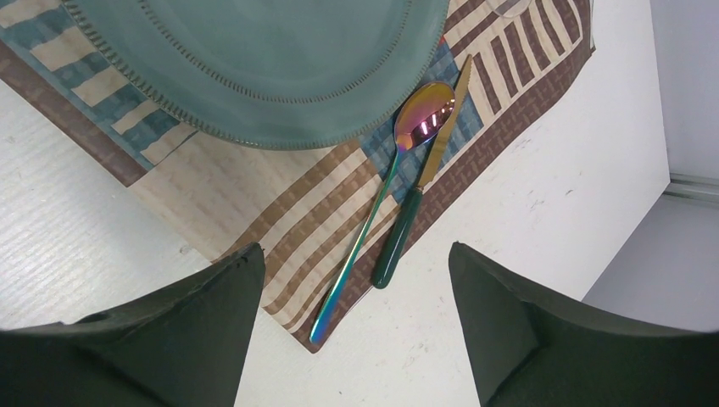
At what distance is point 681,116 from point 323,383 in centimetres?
56.0

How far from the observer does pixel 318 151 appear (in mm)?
244

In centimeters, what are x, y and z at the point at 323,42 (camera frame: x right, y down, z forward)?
(-2.3, -10.0, 22.4)

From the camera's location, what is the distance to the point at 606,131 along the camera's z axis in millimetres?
419

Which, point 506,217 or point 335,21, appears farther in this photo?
point 506,217

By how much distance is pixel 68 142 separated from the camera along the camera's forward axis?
17.6 centimetres

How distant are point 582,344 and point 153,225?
0.209 m

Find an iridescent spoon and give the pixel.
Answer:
(424, 114)

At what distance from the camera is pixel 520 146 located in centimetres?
34.7

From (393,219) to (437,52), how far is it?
13.1 centimetres

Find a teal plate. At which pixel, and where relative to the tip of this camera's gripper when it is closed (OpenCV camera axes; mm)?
[270,59], offset (-50, -102, 61)

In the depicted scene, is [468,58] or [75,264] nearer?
[75,264]

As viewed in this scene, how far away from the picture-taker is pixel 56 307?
189 mm

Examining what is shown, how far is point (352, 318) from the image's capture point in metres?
0.292

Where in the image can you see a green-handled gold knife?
(408, 221)

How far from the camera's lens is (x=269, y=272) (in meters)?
0.244

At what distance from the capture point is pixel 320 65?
0.225 meters

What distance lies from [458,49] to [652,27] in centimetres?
30.7

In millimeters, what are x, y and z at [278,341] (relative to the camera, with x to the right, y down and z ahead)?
(-59, 97, 262)

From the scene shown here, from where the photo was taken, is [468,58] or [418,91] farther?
[468,58]
